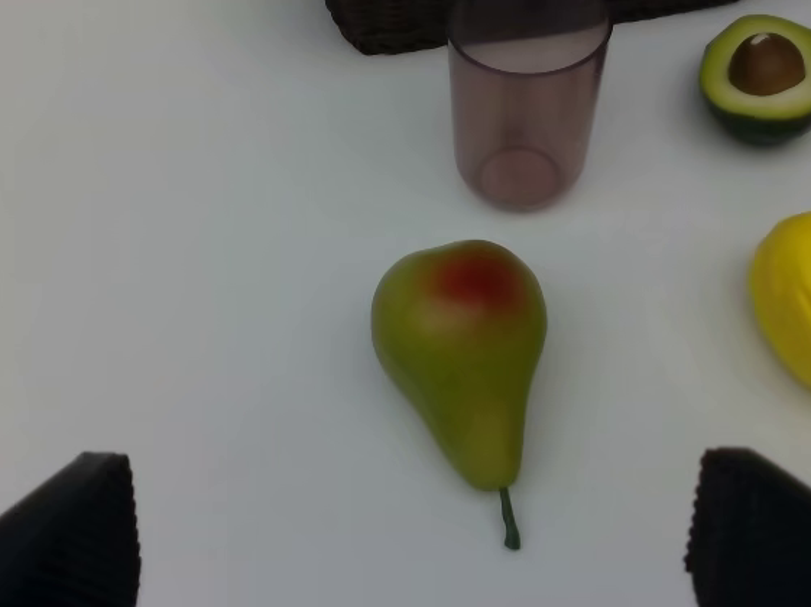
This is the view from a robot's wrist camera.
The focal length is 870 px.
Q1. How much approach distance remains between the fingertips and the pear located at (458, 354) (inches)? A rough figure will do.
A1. Approx. 8 inches

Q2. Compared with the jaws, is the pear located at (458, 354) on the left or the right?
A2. Right

